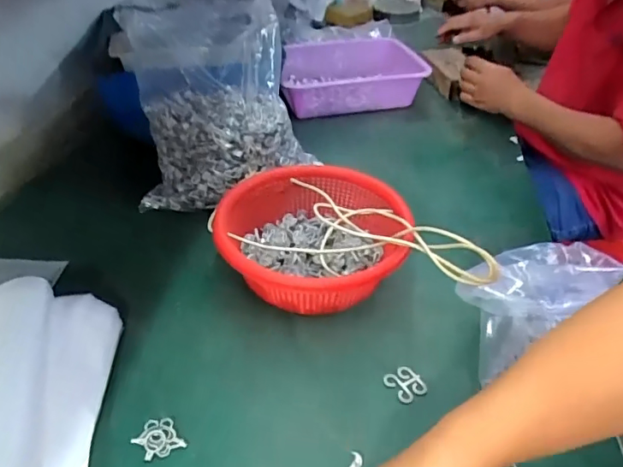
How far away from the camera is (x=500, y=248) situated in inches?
26.79

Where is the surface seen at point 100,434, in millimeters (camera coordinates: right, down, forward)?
(-190, 181, 448)

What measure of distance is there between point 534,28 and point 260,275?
875 mm

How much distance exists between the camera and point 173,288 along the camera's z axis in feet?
2.025

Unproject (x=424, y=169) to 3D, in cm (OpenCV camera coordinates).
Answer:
(18.8, -10.6, 82.6)

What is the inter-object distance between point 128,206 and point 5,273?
0.194 m

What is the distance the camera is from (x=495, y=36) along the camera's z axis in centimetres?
102.8

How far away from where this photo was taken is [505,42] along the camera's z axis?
1.065 meters

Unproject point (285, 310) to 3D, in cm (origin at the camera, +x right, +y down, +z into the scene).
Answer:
(-3.0, 8.7, 56.6)

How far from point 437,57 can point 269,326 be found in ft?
2.413

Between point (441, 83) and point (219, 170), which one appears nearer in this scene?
point (219, 170)

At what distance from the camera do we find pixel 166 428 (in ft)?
1.500

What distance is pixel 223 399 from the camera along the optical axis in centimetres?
48.3

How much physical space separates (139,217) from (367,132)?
415 mm

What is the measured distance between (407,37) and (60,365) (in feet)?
3.511

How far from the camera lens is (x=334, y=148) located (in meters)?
0.849

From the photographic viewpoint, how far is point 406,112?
3.045 feet

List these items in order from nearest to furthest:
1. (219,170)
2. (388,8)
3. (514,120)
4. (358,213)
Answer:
(358,213)
(219,170)
(514,120)
(388,8)

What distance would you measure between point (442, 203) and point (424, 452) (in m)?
0.494

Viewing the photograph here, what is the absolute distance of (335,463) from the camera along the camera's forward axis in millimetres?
441

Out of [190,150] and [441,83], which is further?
[441,83]

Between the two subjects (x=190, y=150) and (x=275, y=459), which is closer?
(x=275, y=459)

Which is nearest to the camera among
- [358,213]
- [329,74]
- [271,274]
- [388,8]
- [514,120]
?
[271,274]
